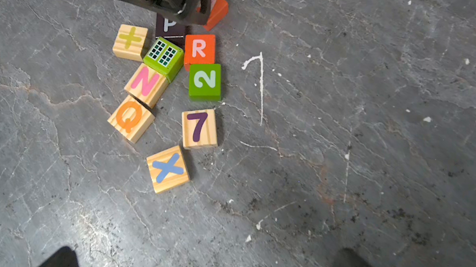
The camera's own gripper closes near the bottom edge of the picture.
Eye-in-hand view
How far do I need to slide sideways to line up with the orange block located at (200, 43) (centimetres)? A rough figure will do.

Around 1 centimetre to the left.

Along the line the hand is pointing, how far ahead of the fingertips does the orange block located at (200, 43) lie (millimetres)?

Around 193 millimetres to go.

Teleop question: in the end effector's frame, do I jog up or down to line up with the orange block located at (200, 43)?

The gripper should go up.

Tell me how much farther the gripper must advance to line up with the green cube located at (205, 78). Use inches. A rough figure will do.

About 7 inches.

